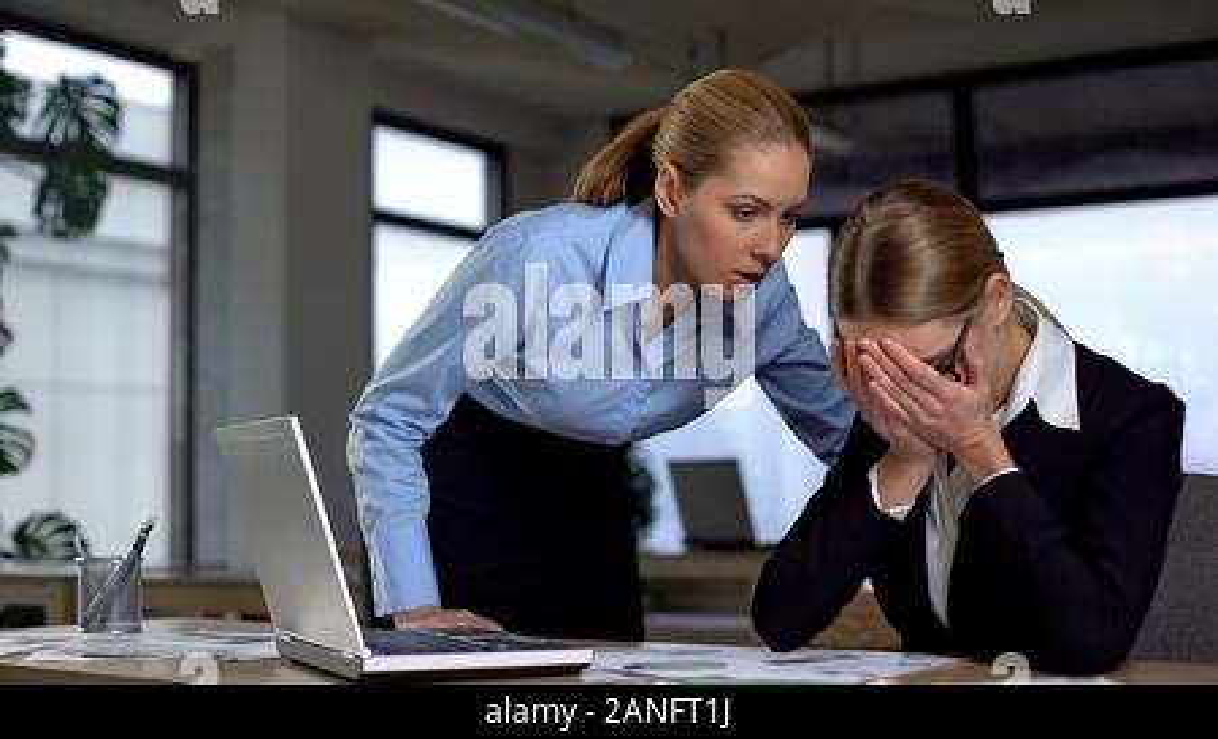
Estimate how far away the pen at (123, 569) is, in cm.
207.2
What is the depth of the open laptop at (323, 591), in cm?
150.3
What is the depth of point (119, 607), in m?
2.080
